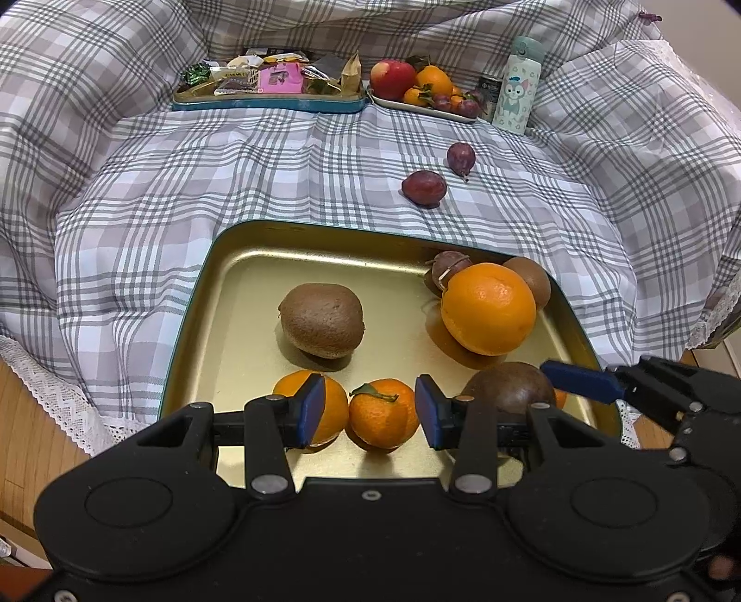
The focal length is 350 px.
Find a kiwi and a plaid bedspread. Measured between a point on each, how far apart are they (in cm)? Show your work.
Kiwi: at (320, 316), depth ~ 20.5 cm
Plaid bedspread: at (621, 191), depth ~ 40.6 cm
Difference across the image ~ 44.7 cm
Depth difference = 40.6 - 20.5 = 20.1 cm
Distance = sqrt(difference across the image**2 + depth difference**2) = sqrt(44.7**2 + 20.1**2) = 49.0 cm
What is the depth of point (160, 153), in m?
0.341
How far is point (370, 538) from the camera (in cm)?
4.8
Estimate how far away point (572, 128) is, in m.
0.477
